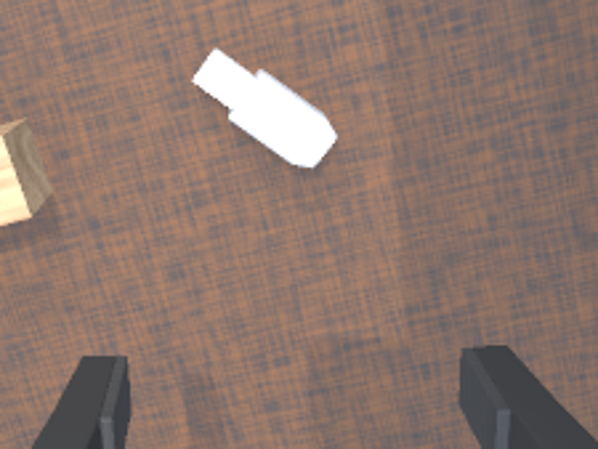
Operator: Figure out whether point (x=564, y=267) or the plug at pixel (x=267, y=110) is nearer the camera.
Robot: the plug at pixel (x=267, y=110)
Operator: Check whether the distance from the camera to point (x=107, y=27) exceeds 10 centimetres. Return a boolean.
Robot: true
